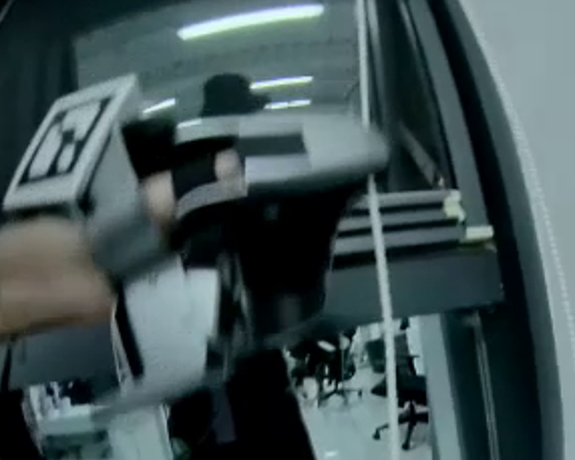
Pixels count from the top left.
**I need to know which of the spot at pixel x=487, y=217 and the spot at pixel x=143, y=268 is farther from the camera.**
spot at pixel x=487, y=217

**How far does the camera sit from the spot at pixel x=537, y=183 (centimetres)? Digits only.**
25.3

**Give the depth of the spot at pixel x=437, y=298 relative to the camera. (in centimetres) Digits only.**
28.8

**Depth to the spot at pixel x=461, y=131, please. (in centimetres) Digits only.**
32.7

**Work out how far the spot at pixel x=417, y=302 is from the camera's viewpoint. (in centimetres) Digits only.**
29.0

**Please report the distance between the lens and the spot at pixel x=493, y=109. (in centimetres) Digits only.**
30.3

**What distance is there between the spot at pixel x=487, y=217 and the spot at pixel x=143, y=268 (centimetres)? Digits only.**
32.1

